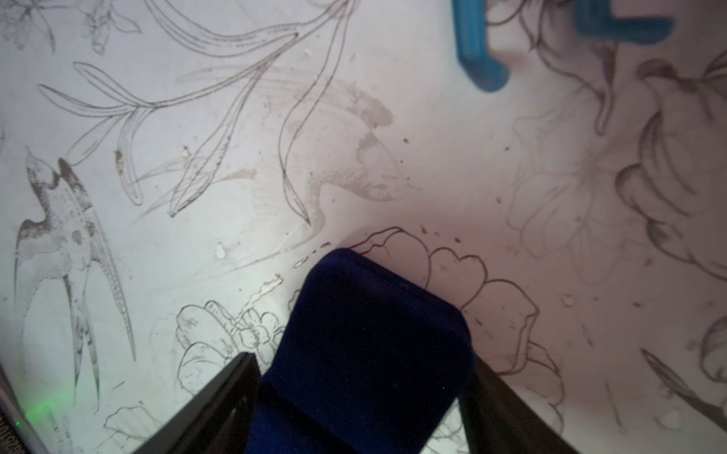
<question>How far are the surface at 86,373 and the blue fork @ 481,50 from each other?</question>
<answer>26.0 centimeters</answer>
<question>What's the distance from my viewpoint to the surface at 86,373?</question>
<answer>15.8 centimeters</answer>
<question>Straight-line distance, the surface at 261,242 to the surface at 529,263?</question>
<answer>10.3 centimeters</answer>
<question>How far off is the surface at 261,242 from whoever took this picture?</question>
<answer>11.2 centimeters</answer>
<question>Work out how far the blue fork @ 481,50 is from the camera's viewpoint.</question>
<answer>7.9 centimeters</answer>
